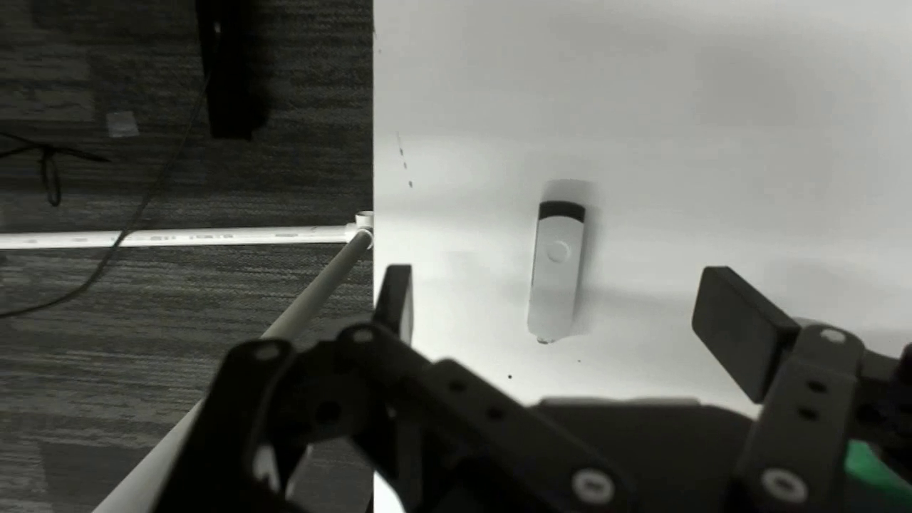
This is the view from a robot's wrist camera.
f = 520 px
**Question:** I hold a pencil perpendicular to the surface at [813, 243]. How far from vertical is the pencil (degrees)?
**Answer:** 0

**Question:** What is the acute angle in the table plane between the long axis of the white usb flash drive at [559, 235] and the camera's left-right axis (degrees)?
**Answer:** 87

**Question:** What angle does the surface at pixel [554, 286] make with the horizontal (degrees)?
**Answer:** 3

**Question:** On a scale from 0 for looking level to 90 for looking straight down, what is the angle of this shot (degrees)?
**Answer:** 75

